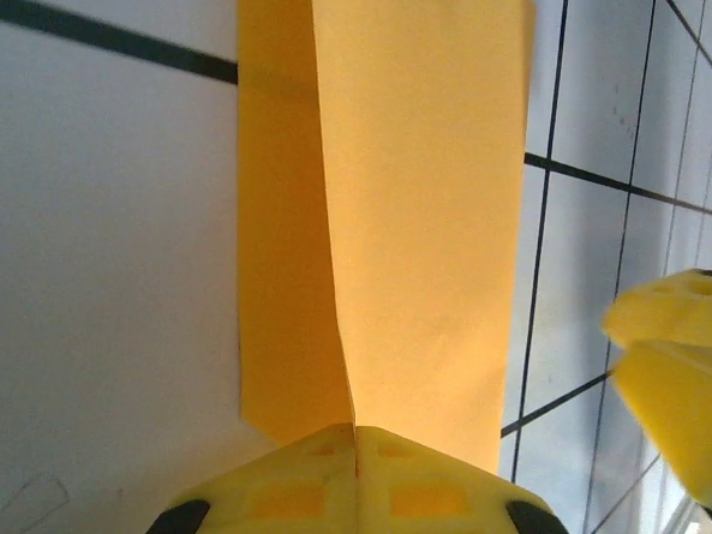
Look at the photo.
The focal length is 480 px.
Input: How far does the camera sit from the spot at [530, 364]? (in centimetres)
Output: 18.7 centimeters
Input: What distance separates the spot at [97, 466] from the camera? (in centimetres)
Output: 7.4 centimeters
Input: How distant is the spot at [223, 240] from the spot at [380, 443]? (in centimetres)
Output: 4.6 centimeters
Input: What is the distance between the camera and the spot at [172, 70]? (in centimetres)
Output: 7.6 centimeters
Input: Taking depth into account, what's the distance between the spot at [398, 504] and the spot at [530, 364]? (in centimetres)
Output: 13.2 centimeters
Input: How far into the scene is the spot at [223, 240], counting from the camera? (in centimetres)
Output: 8.6 centimeters
